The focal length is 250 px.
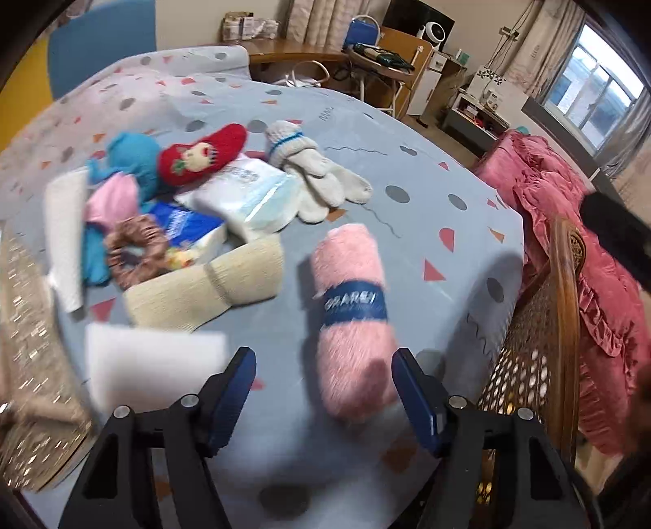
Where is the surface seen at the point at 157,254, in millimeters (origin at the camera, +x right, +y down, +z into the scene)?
(-116, -21, 146)

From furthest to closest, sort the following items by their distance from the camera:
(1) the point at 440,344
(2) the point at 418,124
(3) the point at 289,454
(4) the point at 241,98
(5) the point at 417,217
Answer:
(2) the point at 418,124
(4) the point at 241,98
(5) the point at 417,217
(1) the point at 440,344
(3) the point at 289,454

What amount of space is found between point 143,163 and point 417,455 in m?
0.337

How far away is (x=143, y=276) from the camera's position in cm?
14.7

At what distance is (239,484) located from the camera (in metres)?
0.117

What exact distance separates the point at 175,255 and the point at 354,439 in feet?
0.585

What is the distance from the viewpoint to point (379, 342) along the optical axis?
0.146 meters

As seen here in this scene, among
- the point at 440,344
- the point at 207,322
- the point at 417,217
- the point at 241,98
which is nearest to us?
the point at 207,322

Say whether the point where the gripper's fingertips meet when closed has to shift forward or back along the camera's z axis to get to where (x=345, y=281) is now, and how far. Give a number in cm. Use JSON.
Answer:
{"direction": "forward", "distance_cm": 3.7}

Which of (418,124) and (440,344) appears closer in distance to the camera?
(440,344)

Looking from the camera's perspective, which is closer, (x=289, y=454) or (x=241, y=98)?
(x=289, y=454)

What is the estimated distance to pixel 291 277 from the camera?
20.0 cm

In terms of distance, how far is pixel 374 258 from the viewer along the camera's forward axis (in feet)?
0.591

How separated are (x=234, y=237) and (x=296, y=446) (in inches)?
6.49

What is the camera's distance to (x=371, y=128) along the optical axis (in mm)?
367

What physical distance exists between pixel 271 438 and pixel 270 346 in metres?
0.065

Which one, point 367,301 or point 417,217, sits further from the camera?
point 417,217

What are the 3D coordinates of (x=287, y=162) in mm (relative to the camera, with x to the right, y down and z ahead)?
(-34, -116, 216)

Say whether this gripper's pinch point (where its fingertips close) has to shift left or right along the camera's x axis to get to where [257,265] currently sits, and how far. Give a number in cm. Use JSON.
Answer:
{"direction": "left", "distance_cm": 4.1}

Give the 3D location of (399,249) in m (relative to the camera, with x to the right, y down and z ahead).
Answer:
(0.076, -0.035, 0.241)

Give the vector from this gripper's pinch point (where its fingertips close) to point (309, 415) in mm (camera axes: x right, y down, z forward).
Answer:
(-9, 53, 21)

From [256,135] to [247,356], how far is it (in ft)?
1.015

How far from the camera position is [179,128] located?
265 millimetres

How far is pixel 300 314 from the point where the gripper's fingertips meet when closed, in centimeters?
6.0

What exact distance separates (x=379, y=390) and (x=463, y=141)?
249.1cm

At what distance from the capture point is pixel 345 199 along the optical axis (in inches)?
9.78

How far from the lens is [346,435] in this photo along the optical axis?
149 millimetres
